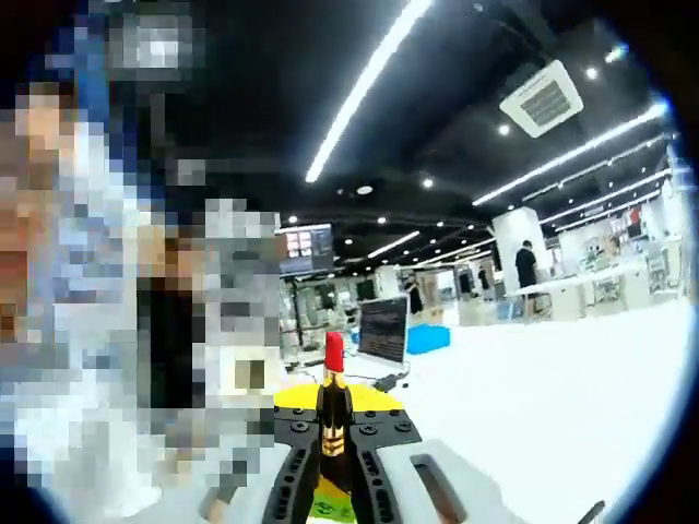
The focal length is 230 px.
depth of point 518,399
Answer in millimeters. Just the number.
=> 322
